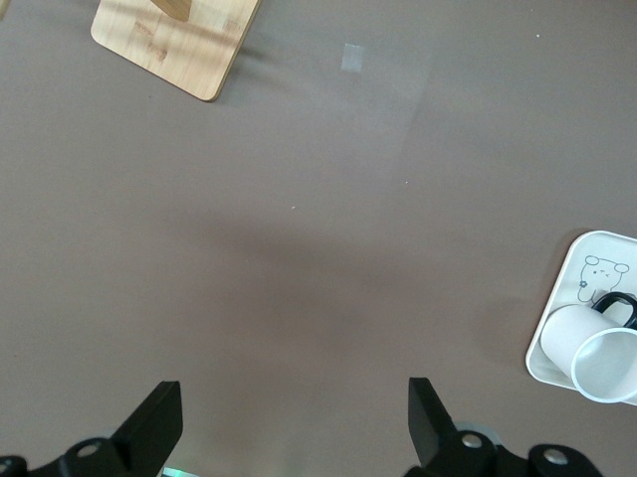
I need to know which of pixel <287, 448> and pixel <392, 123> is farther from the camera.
Pixel <287, 448>.

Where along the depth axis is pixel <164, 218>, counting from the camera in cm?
About 49.8 centimeters.

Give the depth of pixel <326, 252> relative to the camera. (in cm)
About 50.3 centimeters.

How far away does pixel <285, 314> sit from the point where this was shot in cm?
About 52.3 centimeters.

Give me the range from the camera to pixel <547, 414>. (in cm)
About 54.7 centimeters.

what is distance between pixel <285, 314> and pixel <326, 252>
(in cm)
About 10.3 centimeters.

